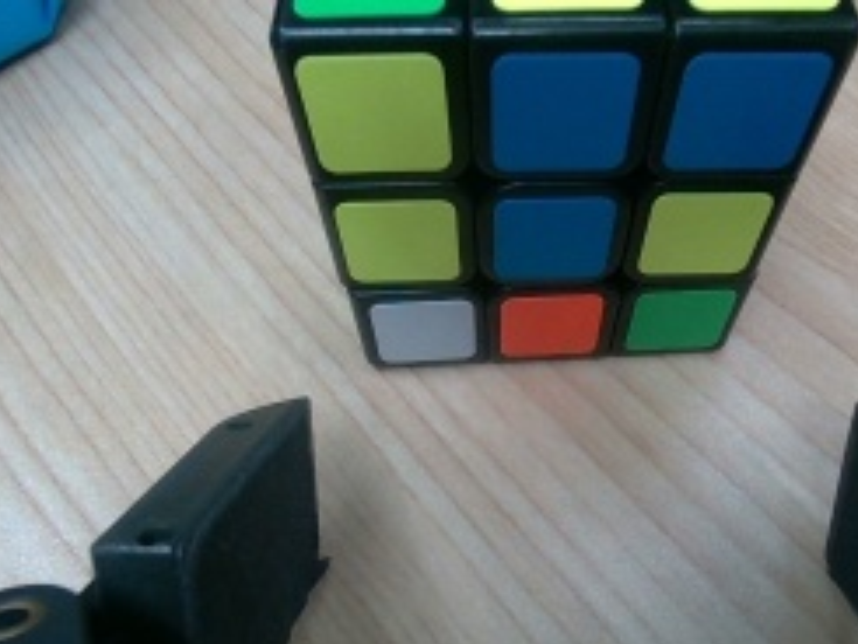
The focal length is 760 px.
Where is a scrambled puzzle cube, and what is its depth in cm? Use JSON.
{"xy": [555, 145], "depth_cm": 8.1}
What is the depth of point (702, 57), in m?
0.07
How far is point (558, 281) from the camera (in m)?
0.10
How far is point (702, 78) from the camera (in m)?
0.07
